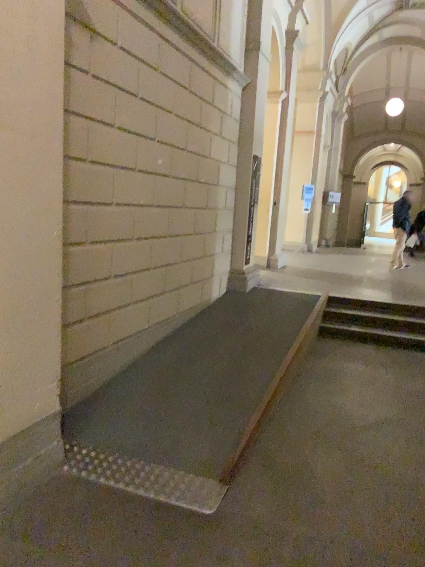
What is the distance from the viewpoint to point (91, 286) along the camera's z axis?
340 centimetres

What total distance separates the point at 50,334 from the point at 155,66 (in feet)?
8.38

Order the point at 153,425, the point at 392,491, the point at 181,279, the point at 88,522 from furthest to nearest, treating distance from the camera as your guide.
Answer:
1. the point at 181,279
2. the point at 153,425
3. the point at 392,491
4. the point at 88,522

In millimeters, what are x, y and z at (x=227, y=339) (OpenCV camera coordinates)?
(145, 567, 4688)

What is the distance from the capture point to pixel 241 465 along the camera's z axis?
9.23ft

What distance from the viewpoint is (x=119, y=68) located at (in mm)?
3459

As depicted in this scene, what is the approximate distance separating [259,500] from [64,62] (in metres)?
2.71

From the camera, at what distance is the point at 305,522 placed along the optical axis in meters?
2.34

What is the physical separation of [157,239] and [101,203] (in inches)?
38.2

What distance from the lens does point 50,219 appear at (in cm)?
242

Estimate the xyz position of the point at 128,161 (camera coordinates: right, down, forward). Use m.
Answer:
(-0.67, -0.94, 3.69)

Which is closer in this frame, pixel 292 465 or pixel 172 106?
pixel 292 465

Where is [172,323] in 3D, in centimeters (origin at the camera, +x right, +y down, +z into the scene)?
(-42, 43, 489)

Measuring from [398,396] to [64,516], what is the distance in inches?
114

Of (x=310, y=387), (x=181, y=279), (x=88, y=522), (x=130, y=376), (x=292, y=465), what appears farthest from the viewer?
(x=181, y=279)

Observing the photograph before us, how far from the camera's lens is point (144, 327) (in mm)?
4285

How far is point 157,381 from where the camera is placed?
3.75 m

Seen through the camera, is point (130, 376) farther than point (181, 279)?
No

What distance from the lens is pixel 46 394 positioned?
101 inches

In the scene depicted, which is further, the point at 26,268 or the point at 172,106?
the point at 172,106

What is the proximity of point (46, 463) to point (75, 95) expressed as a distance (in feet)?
7.30

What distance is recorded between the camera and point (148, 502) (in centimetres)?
241

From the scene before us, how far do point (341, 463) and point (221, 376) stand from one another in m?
1.25
